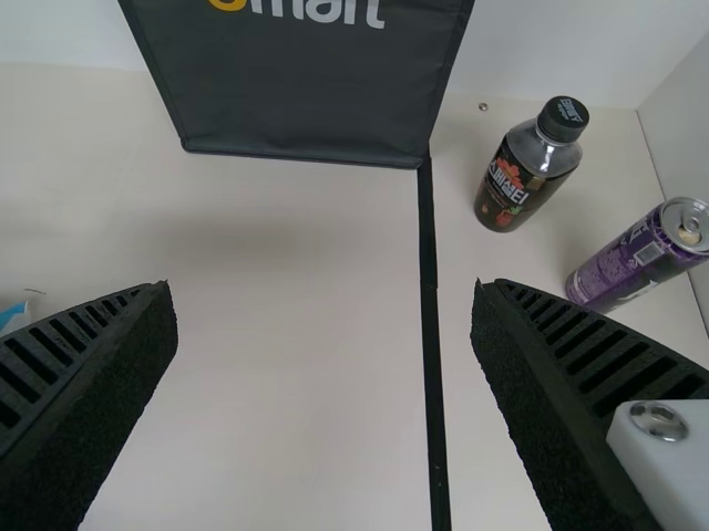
estimated width of the bottle at (540, 152) - 7.0 cm
physical length of the bottle at (540, 152) - 16.3 cm
